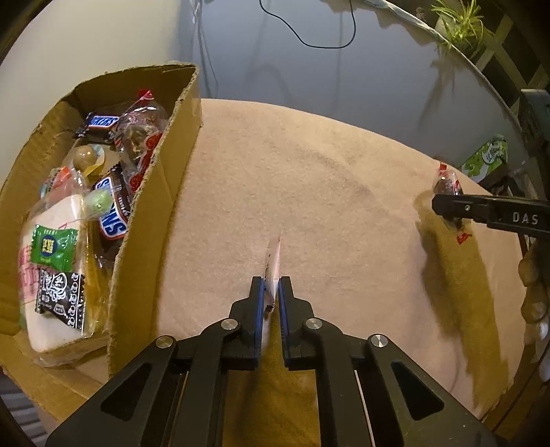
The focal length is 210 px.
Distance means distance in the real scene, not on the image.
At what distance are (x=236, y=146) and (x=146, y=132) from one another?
78mm

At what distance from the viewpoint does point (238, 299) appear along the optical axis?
0.413ft

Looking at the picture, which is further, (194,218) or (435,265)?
(435,265)

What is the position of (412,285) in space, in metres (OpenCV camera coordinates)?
(0.124, 0.051, 0.152)

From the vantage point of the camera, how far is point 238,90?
54.0 centimetres

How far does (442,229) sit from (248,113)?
0.24 meters

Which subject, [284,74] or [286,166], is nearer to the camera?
[286,166]

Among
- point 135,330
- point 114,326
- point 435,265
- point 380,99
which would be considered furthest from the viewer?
point 380,99

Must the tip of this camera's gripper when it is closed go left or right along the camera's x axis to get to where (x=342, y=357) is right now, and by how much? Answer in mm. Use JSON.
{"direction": "right", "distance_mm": 24}

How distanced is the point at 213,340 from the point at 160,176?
90 mm

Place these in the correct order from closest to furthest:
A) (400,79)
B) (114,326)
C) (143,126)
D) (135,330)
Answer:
(114,326) < (135,330) < (143,126) < (400,79)

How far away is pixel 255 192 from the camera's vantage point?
0.16 meters

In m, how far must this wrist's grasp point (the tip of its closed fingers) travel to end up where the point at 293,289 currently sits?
0.02

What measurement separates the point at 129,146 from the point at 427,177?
0.31m

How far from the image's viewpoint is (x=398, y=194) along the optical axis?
0.18 meters

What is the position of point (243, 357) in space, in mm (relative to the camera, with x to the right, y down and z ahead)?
(-10, 45, 63)

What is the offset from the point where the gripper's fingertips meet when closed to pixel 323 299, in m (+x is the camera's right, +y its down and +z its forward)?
(0.035, 0.015, 0.005)

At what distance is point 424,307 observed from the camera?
0.15 meters

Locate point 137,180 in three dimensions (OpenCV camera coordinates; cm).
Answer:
(-9.4, -3.3, 12.2)

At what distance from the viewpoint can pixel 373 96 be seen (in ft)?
1.63

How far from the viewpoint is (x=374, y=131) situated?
621 mm

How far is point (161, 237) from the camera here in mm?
122

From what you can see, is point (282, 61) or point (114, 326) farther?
point (282, 61)

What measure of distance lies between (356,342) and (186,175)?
157mm

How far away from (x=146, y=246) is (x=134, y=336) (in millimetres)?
51

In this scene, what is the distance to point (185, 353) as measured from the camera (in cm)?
6.1

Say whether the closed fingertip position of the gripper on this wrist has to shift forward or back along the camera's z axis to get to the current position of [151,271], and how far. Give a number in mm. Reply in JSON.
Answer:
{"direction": "back", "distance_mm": 21}
